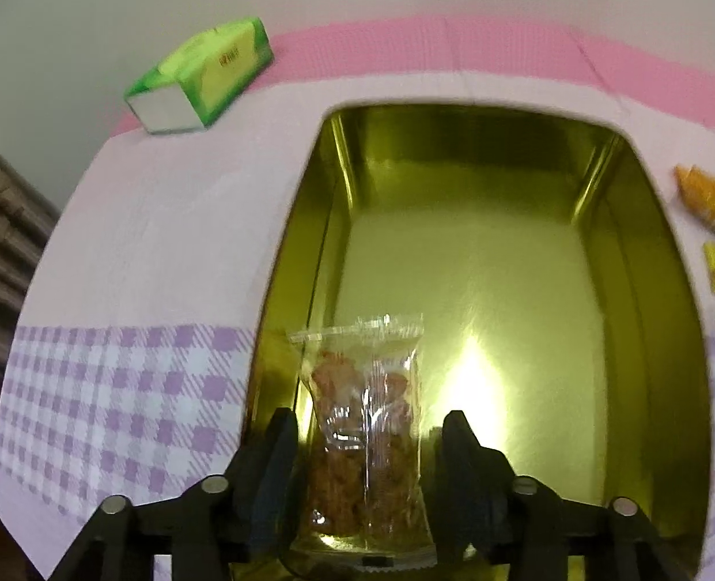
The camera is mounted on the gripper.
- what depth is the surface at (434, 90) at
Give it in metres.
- That's 0.252 metres.
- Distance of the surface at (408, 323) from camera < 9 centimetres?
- no
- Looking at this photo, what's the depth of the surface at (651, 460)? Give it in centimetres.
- It's about 10.7 centimetres away.
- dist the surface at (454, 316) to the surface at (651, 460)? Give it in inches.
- Straight line: 4.9 inches.
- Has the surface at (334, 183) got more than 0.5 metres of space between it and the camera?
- no
